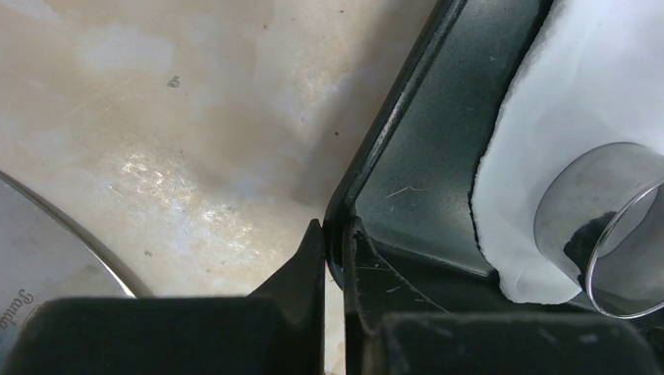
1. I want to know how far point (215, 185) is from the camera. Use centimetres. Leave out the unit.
15.0
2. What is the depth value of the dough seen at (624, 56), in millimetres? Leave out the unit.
155
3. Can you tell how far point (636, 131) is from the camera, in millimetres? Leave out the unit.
173
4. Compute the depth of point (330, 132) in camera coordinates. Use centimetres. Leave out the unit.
15.1
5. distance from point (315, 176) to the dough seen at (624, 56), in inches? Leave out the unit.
4.9
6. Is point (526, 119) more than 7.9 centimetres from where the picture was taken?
Yes.
